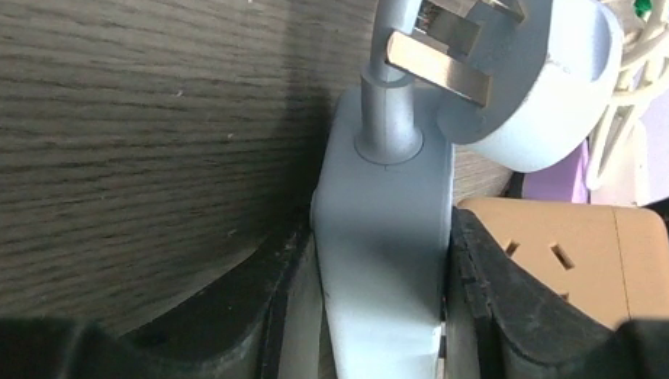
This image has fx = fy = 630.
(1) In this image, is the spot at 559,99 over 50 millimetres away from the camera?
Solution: Yes
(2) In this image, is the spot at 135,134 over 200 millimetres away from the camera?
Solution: No
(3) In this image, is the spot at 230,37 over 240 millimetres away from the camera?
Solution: No
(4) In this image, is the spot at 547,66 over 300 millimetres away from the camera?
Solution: No
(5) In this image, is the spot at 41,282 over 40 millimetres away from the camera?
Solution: Yes
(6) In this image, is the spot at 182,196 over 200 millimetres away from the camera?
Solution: No
